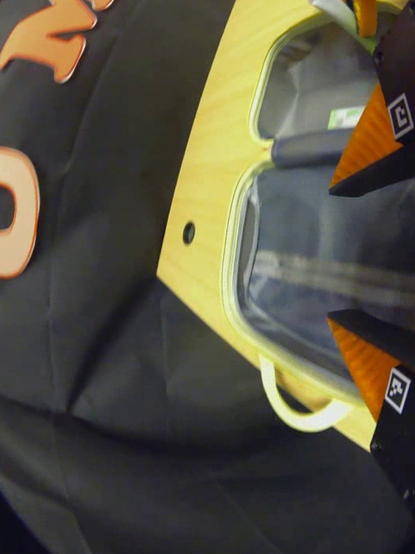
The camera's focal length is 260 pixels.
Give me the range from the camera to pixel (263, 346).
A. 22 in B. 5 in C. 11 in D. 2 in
C. 11 in
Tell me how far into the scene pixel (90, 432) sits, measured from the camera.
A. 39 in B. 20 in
B. 20 in
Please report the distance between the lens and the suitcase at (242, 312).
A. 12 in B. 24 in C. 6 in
A. 12 in
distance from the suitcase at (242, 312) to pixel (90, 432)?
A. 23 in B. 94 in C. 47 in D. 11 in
A. 23 in
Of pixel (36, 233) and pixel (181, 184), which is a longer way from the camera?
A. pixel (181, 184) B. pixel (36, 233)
A. pixel (181, 184)
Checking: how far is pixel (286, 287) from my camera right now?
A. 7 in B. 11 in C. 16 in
B. 11 in
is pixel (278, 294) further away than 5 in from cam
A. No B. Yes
B. Yes
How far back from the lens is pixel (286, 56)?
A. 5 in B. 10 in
B. 10 in
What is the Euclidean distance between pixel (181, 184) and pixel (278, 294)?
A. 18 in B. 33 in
A. 18 in
